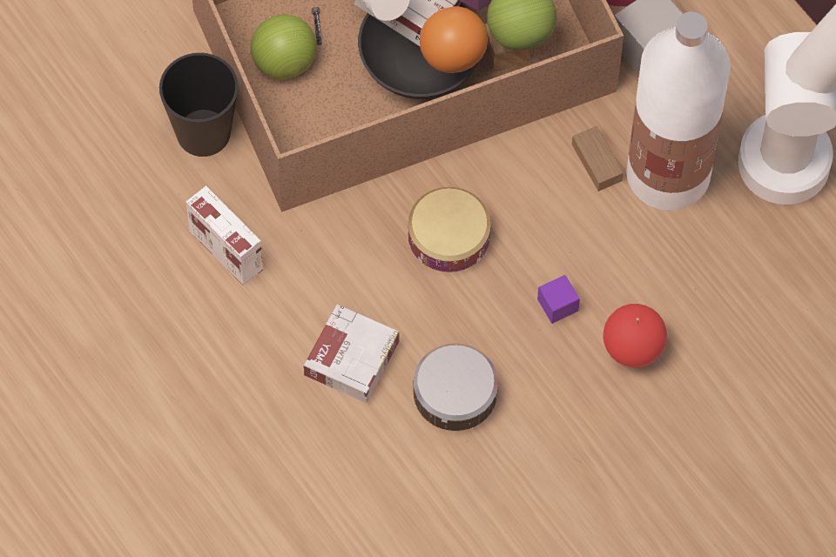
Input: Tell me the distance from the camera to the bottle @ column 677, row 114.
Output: 339 centimeters
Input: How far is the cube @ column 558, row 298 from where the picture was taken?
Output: 350 centimeters
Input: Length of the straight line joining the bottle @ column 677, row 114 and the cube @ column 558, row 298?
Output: 24 centimeters
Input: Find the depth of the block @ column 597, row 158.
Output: 358 centimeters
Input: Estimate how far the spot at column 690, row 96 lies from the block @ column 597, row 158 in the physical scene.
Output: 24 centimeters
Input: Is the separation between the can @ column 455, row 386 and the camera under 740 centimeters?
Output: yes
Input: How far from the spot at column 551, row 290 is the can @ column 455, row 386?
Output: 15 centimeters
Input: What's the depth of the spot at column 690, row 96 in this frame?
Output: 336 centimeters
